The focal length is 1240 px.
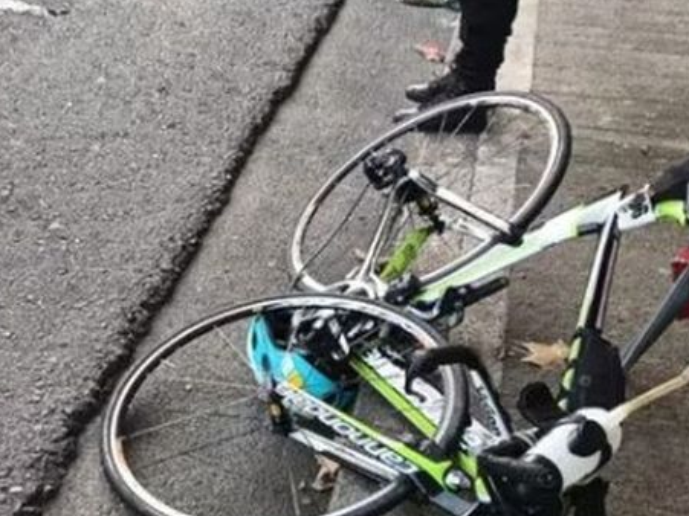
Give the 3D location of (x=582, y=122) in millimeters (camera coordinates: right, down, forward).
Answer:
(891, -507, 4740)

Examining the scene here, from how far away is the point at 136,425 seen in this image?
3.16 meters

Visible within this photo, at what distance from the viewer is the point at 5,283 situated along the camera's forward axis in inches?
145

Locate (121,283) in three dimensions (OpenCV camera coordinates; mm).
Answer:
(-674, 76, 3726)

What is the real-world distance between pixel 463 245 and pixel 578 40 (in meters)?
2.09

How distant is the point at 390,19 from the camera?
5.90 m

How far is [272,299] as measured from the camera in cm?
301

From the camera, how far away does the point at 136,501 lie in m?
2.82

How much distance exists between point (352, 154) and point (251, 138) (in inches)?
15.7

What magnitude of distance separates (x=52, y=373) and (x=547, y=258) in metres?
1.53

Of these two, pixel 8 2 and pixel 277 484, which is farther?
pixel 8 2

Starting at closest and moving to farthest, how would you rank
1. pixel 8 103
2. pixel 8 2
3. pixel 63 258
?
pixel 63 258
pixel 8 103
pixel 8 2

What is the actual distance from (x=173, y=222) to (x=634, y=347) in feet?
6.00

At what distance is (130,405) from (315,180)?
4.85 ft

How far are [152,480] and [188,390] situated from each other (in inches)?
14.0

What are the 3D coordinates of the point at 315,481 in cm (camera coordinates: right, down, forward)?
(-7, 55, 304)

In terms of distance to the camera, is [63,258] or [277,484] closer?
[277,484]

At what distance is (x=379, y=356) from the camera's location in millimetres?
2836

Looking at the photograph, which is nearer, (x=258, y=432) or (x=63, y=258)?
(x=258, y=432)

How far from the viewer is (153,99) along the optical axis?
4899 mm

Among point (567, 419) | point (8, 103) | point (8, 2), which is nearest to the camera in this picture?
point (567, 419)

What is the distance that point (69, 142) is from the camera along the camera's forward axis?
14.9 feet

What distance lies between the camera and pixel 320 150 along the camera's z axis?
463cm
